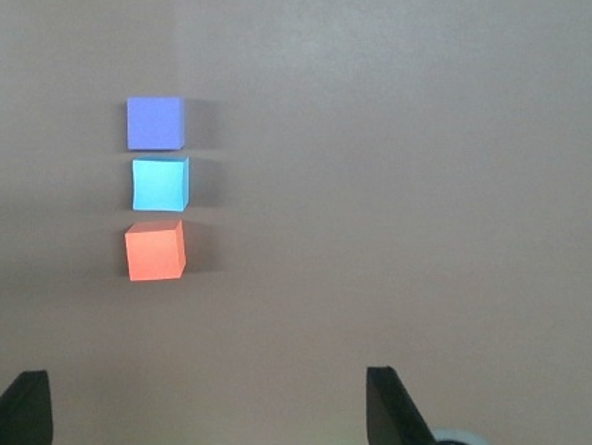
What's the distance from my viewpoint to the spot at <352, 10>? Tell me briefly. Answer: Close to 65.3 cm.
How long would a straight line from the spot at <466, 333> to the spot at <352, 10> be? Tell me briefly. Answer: Roughly 45.9 cm.
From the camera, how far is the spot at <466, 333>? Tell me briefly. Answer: The spot at <466, 333> sits about 77.2 cm away.
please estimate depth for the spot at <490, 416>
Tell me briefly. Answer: Its depth is about 80.6 cm.
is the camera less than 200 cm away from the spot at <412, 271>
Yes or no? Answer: yes
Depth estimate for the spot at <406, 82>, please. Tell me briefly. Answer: Approximately 68.1 cm.
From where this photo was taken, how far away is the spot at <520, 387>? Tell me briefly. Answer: About 79.9 cm from the camera.
